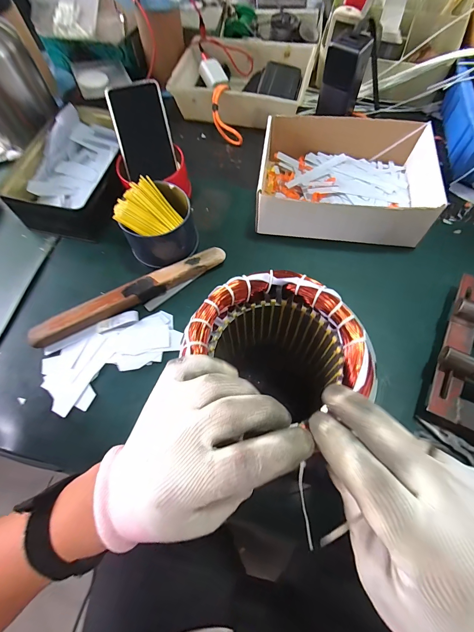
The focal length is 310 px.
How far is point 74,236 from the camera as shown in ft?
1.597

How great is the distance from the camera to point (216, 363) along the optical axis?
215 millimetres

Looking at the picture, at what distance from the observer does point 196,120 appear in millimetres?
620

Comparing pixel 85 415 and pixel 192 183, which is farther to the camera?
pixel 192 183

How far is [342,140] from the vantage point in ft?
1.670

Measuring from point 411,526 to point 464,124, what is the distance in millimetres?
608

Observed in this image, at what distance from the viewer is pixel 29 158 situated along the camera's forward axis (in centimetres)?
49.9

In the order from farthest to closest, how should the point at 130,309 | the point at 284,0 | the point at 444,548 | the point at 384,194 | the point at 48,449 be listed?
1. the point at 284,0
2. the point at 384,194
3. the point at 130,309
4. the point at 48,449
5. the point at 444,548

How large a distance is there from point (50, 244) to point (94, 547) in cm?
43.0

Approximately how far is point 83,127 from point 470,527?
711mm

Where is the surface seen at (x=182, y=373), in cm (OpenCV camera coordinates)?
(-3.6, 3.8, 20.4)

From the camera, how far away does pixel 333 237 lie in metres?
0.438

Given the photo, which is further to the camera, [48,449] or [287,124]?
[287,124]

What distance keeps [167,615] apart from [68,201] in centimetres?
63.0

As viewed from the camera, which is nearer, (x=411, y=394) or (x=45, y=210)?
(x=411, y=394)

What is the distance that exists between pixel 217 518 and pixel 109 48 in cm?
81.1

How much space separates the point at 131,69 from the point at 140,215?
453 millimetres

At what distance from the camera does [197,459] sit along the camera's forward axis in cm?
17.0

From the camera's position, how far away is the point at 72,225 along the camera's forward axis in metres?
0.465

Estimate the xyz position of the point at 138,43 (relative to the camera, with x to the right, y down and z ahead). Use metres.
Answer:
(-0.203, -0.563, 0.642)

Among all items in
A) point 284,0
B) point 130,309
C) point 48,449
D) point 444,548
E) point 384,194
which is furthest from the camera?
point 284,0

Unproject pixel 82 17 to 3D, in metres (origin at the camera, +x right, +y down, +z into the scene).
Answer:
(-0.313, -0.605, 0.631)

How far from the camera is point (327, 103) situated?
54.6 centimetres
